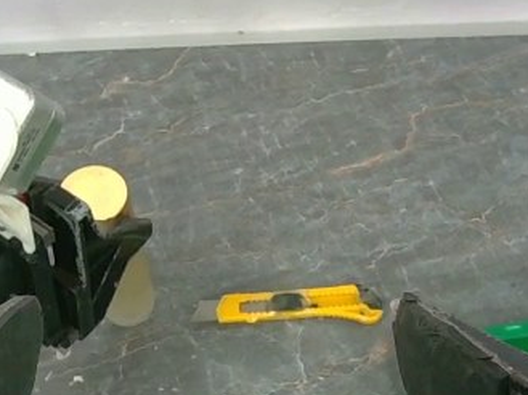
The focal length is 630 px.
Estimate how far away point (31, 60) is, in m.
0.65
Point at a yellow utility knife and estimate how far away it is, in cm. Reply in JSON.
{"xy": [347, 301], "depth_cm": 49.1}
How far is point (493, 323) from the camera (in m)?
0.48
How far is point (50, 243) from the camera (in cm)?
28.1
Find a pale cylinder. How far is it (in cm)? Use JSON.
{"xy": [101, 187], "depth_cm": 36.6}
